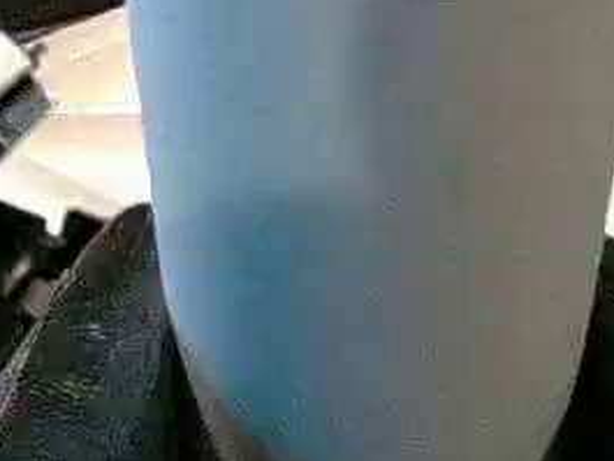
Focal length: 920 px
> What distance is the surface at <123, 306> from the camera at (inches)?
2.8 inches
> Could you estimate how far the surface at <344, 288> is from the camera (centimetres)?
6.1 centimetres
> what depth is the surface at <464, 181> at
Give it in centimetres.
5.7 centimetres
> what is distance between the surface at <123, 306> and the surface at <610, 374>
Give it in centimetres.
3.8 centimetres
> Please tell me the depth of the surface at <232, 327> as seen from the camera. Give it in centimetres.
6.5 centimetres
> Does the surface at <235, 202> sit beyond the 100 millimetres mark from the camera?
no
